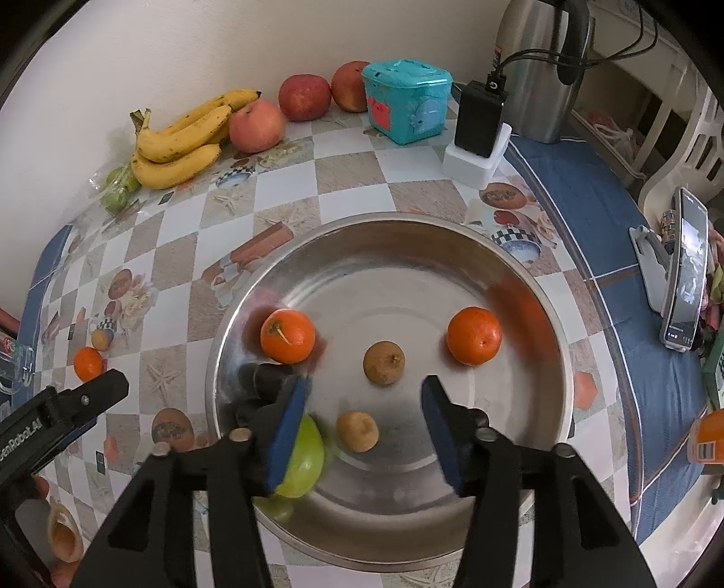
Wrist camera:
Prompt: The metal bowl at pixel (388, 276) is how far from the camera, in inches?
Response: 8.1 inches

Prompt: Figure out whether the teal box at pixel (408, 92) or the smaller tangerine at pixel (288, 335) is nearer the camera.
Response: The smaller tangerine

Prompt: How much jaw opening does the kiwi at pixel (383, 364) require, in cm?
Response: 2.5 centimeters

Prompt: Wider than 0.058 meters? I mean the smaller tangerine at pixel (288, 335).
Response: No

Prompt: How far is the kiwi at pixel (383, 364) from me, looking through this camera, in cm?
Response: 16.0 centimeters

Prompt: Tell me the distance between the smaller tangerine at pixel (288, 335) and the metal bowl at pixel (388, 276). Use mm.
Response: 86 millimeters

